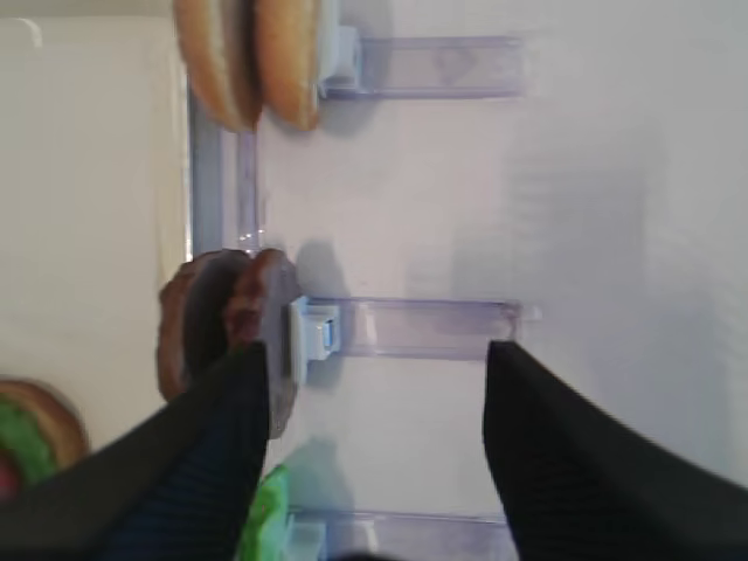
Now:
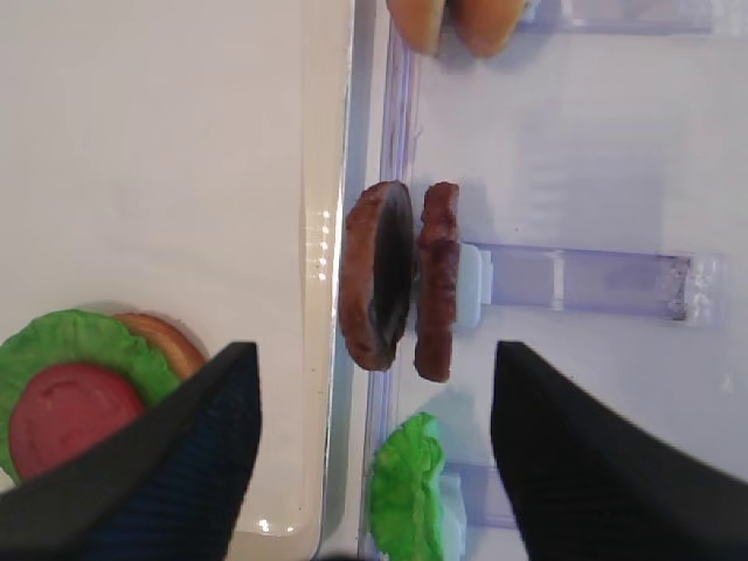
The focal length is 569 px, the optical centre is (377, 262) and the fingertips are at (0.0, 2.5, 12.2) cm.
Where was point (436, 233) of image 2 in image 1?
[240, 304]
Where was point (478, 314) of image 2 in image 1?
[304, 371]
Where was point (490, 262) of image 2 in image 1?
[336, 317]
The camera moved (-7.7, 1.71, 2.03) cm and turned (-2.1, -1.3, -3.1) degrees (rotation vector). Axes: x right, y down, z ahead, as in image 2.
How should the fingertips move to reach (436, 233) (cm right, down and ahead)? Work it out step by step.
Match in image 1: (240, 304)
Lens distortion: small
With the camera's turn undone = (240, 304) rotated by (2.1, 1.3, 3.1) degrees = (252, 276)
Parallax in x = 252 - 436 = -184 px
Pixels from centre = 252 - 377 = -125 px
Depth = (focal length * move right - pixels from centre * move ahead) / parallax = (569 * (-7.7) - (-125) * 2.03) / (-184) = (-4381.3 - (-253.75)) / (-184) = -4127.55 / (-184) = 22.4 cm
Right of the camera = (x - centre x) * depth / focal length = (436 - 377) * 22.4 / 569 = 2.3 cm
Down from the camera = (y - centre y) * depth / focal length = (233 - 262) * 22.4 / 569 = -1.1 cm
From the fingertips = (right, down, depth) - fingertips = (2.3, -1.1, 22.4) - (0.0, 2.5, 12.2) = (2.3, -3.6, 10.2) cm
Between the fingers? no
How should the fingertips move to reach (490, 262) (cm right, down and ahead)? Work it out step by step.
Match in image 1: (336, 317)
Lens distortion: small
With the camera's turn undone = (336, 317) rotated by (2.1, 1.3, 3.1) degrees = (347, 294)
Parallax in x = 347 - 490 = -143 px
Pixels from centre = 347 - 377 = -30 px
Depth = (focal length * move right - pixels from centre * move ahead) / parallax = (569 * (-7.7) - (-30) * 2.03) / (-143) = (-4381.3 - (-60.9)) / (-143) = -4320.4 / (-143) = 30.2 cm
Right of the camera = (x - centre x) * depth / focal length = (490 - 377) * 30.2 / 569 = 6.0 cm
Down from the camera = (y - centre y) * depth / focal length = (262 - 262) * 30.2 / 569 = 0.0 cm
From the fingertips = (right, down, depth) - fingertips = (6.0, 0.0, 30.2) - (0.0, 2.5, 12.2) = (6.0, -2.5, 18.0) cm
Between the fingers? no
